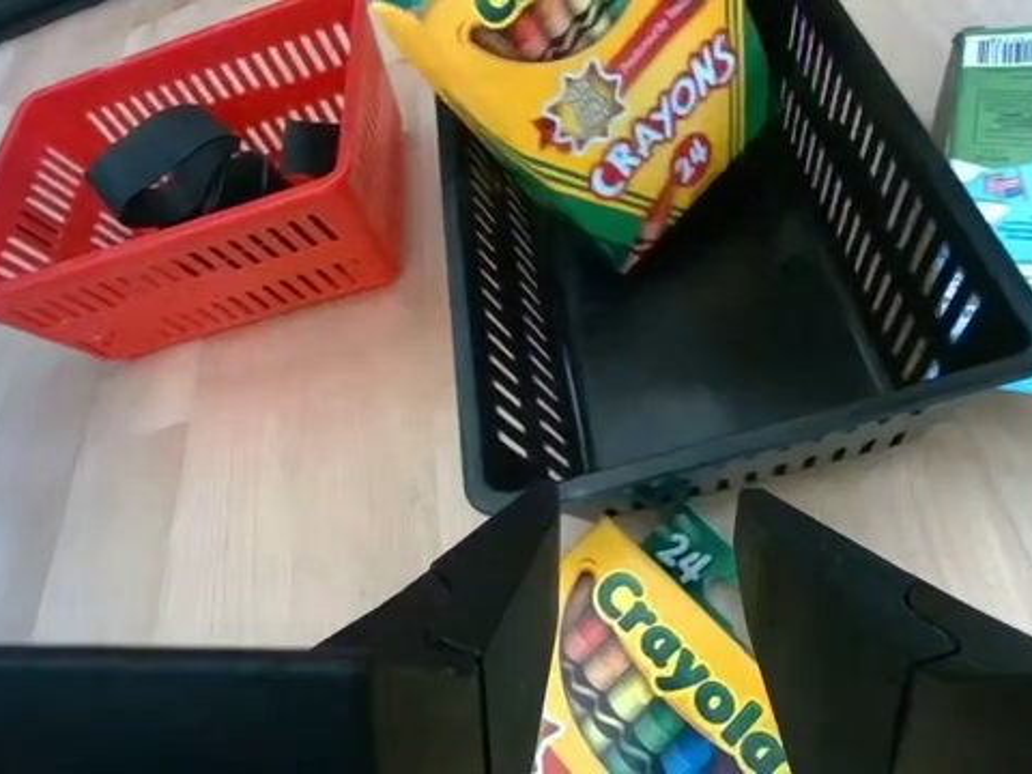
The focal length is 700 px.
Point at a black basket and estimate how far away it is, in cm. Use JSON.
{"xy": [826, 308], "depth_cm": 20.2}
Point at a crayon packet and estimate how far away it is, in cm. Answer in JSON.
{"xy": [607, 89], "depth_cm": 18.2}
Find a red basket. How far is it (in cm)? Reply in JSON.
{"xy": [121, 291], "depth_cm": 22.3}
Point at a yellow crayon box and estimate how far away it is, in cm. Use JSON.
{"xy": [654, 701], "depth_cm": 14.5}
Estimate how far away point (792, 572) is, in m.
0.083
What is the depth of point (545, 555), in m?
0.084
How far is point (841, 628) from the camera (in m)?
0.071
